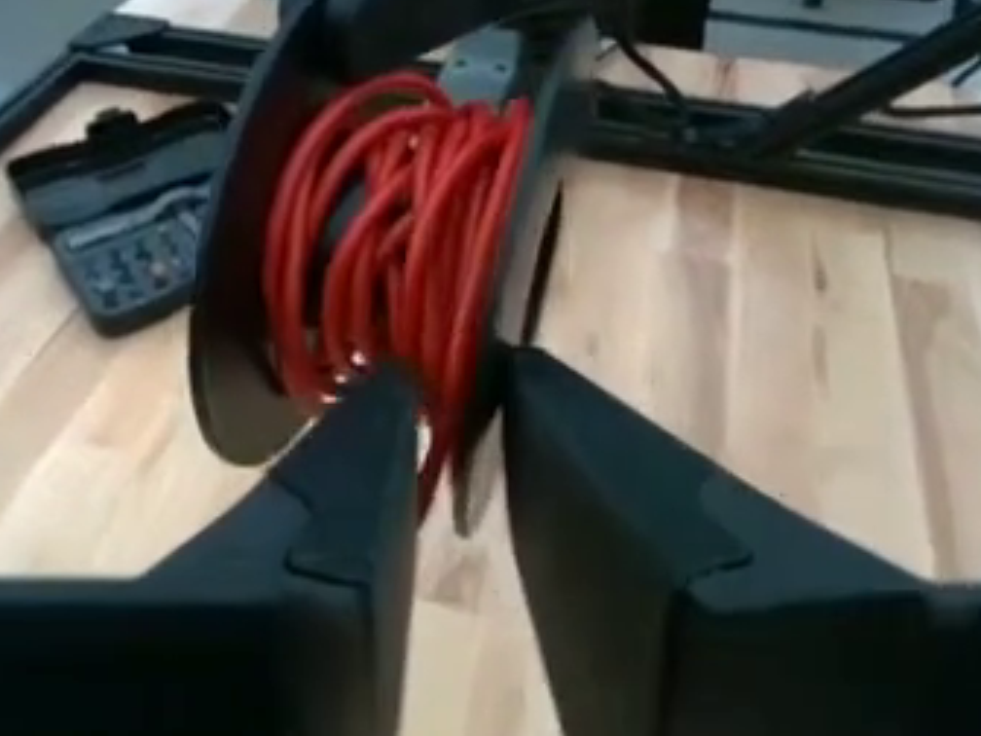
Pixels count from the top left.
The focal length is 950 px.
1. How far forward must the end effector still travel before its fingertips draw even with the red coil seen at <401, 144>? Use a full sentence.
Along the tool axis, the red coil seen at <401, 144> sits beyond the tool tip by 0.02 m.
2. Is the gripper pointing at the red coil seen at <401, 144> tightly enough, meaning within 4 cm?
Yes.
